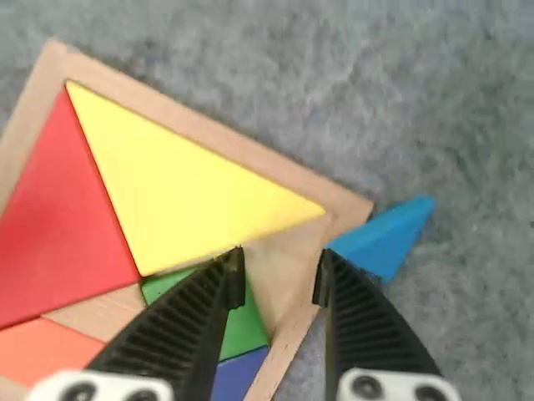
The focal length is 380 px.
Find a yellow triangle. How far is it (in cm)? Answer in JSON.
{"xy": [186, 204], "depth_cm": 13.9}
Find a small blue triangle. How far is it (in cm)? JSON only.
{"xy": [377, 246], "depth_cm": 14.0}
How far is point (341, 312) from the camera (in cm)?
9.7
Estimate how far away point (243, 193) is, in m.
0.140
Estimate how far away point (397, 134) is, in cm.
14.7
